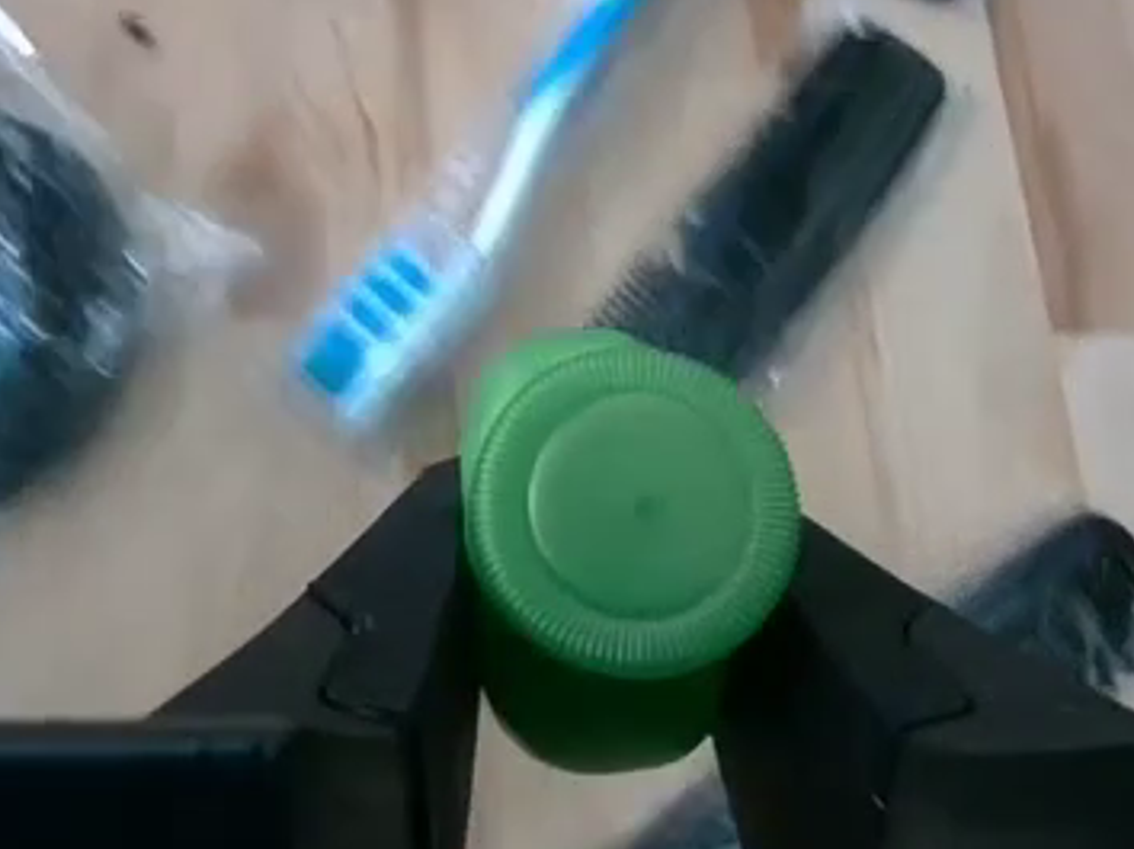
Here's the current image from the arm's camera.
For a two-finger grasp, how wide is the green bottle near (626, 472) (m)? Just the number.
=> 0.024
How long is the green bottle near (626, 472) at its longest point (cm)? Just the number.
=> 3.5
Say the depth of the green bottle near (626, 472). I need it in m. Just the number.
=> 0.075
